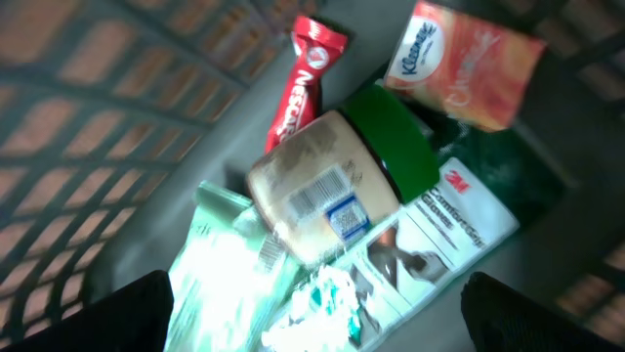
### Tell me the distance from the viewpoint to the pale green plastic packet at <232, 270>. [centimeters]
19.6 cm

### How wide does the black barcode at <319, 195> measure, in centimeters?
1.3 cm

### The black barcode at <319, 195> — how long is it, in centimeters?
3.0 cm

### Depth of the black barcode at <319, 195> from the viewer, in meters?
0.148 m

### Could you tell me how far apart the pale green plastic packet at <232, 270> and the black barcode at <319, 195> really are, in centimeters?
8.7 cm

